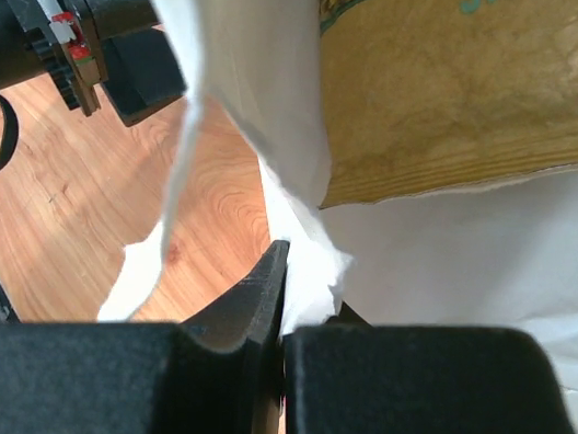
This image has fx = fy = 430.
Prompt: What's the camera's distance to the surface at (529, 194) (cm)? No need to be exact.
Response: 19

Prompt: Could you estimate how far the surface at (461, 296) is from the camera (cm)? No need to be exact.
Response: 20

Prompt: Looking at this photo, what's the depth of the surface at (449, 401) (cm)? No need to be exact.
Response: 3

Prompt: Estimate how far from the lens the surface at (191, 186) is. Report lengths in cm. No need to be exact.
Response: 29

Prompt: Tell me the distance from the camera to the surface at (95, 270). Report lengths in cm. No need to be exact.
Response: 30

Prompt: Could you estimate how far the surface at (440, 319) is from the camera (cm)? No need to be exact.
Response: 20

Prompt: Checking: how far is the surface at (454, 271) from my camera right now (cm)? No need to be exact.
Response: 20

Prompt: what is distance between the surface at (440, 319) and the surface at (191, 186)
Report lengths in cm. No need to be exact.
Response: 18

